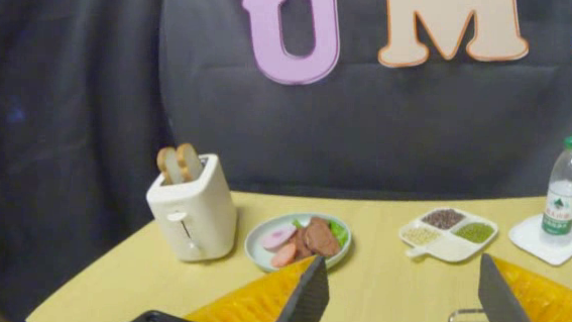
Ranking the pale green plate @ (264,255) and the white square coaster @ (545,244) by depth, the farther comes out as the pale green plate.
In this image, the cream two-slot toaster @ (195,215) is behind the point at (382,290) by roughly 12.4 centimetres.
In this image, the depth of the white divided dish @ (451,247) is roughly 49.7 centimetres.
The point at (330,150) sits 82.9 centimetres from the camera.
